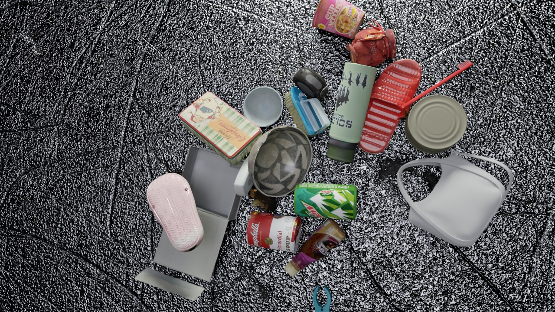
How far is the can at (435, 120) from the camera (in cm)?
92.0
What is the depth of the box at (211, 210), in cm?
101.9
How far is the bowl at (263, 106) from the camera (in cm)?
103.7
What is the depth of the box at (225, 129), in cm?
102.3
